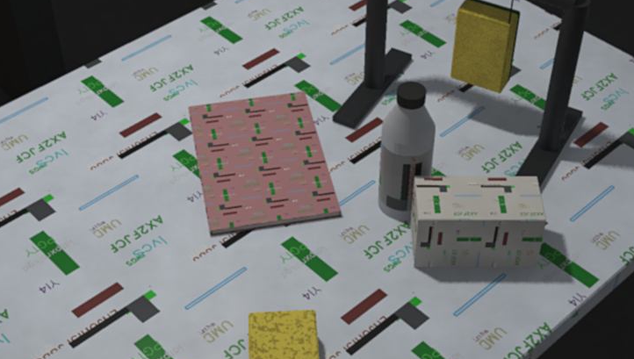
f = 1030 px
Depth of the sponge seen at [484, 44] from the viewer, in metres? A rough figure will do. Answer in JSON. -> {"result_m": 1.16}
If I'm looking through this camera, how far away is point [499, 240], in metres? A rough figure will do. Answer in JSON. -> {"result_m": 1.06}
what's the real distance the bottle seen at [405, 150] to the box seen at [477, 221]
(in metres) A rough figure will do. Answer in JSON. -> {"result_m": 0.10}
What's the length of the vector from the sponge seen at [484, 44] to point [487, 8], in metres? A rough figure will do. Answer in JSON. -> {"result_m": 0.04}
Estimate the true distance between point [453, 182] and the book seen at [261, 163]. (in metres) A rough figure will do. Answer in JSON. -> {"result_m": 0.24}
